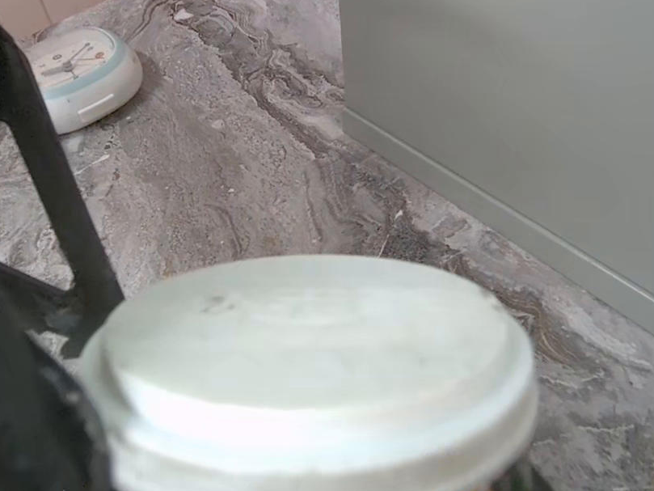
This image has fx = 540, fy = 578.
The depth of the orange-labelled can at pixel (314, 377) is 6.4 centimeters.
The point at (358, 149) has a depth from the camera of 37.0 centimeters.
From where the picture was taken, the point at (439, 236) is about 31.9 centimeters away.
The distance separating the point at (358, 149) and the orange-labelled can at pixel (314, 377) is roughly 31.6 centimeters.
